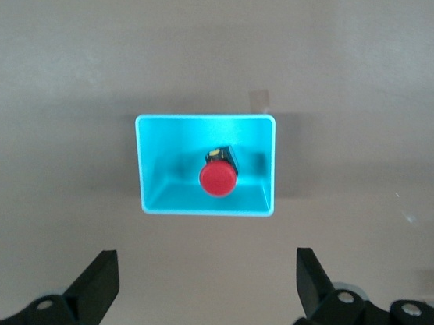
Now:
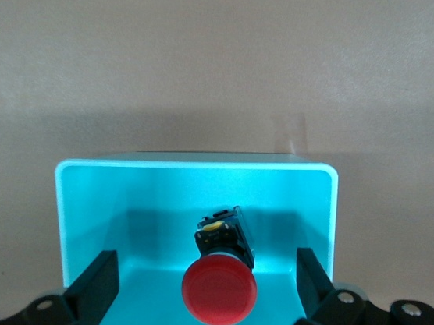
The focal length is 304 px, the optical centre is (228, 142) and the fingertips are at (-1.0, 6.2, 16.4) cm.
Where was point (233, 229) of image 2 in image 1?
[225, 153]
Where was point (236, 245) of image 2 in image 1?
[226, 159]
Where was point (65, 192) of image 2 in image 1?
[140, 134]
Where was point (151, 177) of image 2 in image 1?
[178, 127]
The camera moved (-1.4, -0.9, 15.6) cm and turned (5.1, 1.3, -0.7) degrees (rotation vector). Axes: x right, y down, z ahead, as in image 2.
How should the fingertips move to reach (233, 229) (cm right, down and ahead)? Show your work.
Same point in image 1: (225, 153)
Lens distortion: small
Corrected for the turn = (225, 153) rotated by (-5.1, -1.3, 0.7) degrees = (218, 180)
Disparity in y = 180 - 229 = -49 px
Pixels from centre = 180 - 142 = 38 px
Depth = (focal length × move down - pixels from centre × move ahead) / disparity = (304 × (-0.9) - 38 × 15.6) / (-49) = (-273.6 - 592.8) / (-49) = -866.4 / (-49) = 17.7 cm
Right of the camera = (x - centre x) × depth / focal length = (233 - 228) × 17.7 / 304 = 0.3 cm
Down from the camera = (y - centre y) × depth / focal length = (229 - 142) × 17.7 / 304 = 5.1 cm
From the fingertips = (right, down, depth) - fingertips = (0.3, 5.1, 17.7) - (-1.0, 6.2, 16.4) = (1.3, -1.1, 1.3) cm
Would closing now pinch that exact spot? maybe
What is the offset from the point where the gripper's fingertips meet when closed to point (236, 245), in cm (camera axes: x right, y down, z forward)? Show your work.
Same point in image 1: (226, 159)
Lens distortion: small
Corrected for the turn = (226, 159) rotated by (-5.1, -1.3, 0.7) degrees = (219, 186)
Disparity in y = 186 - 245 = -59 px
Pixels from centre = 186 - 142 = 44 px
Depth = (focal length × move down - pixels from centre × move ahead) / disparity = (304 × (-0.9) - 44 × 15.6) / (-59) = (-273.6 - 686.4) / (-59) = -960 / (-59) = 16.3 cm
Right of the camera = (x - centre x) × depth / focal length = (236 - 228) × 16.3 / 304 = 0.4 cm
Down from the camera = (y - centre y) × depth / focal length = (245 - 142) × 16.3 / 304 = 5.5 cm
From the fingertips = (right, down, depth) - fingertips = (0.4, 5.5, 16.3) - (-1.0, 6.2, 16.4) = (1.4, -0.7, -0.1) cm
Would closing now pinch that exact spot? yes
